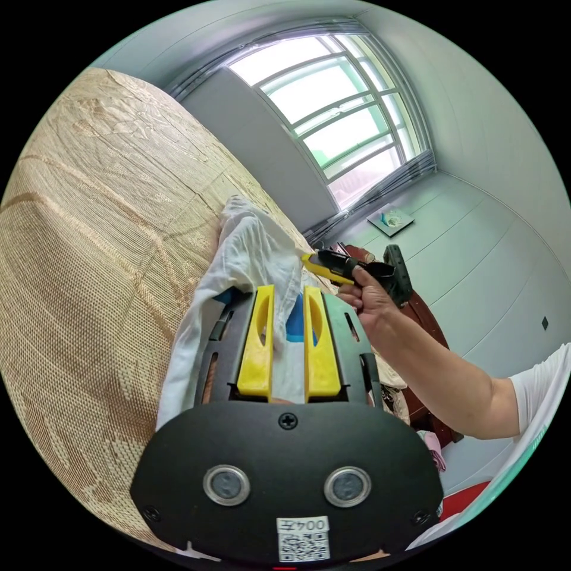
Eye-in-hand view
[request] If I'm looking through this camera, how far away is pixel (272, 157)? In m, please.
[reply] 2.059 meters or so.
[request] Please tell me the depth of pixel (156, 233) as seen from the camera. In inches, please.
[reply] About 8.7 inches.
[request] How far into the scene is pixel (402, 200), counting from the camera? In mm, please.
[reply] 2622 millimeters or so.
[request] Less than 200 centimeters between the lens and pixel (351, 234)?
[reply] No.
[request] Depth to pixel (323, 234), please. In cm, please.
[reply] Looks like 307.9 centimeters.
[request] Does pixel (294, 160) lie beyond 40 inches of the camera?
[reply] Yes.
